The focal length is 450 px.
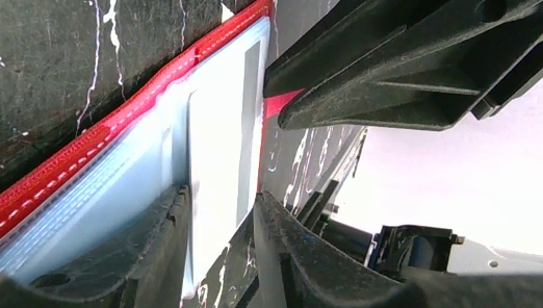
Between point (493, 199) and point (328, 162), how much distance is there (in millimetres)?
355

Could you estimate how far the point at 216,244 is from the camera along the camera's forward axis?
0.617 ft

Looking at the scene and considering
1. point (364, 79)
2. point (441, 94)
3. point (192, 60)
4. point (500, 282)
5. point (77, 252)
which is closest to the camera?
point (500, 282)

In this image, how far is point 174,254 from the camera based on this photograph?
0.116 m

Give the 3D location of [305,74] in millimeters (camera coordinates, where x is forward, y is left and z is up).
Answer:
(182, -13, 32)

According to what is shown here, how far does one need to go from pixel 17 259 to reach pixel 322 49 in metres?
0.132

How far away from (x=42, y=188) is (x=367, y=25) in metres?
0.136

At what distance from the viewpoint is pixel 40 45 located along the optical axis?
78 millimetres

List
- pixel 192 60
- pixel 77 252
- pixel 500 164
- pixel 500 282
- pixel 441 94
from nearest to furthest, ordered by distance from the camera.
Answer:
1. pixel 500 282
2. pixel 77 252
3. pixel 192 60
4. pixel 441 94
5. pixel 500 164

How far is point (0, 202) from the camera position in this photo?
78mm

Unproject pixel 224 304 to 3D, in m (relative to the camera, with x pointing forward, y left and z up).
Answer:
(0.262, 0.028, -0.087)

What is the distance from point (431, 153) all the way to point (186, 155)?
638mm

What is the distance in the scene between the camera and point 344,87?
162mm

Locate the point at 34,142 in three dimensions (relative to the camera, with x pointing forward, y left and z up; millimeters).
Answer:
(84, 47, 2)

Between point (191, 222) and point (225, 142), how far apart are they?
0.102 ft

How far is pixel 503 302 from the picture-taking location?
3.4 cm

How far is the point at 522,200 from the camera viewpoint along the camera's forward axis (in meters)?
0.690

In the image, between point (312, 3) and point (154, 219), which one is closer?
point (154, 219)

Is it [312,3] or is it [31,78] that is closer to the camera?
[31,78]

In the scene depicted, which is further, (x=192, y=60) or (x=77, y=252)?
(x=192, y=60)

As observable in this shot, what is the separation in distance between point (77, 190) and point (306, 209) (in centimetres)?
39.8

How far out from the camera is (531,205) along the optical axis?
688mm

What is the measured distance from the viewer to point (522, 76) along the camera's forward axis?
0.187 m
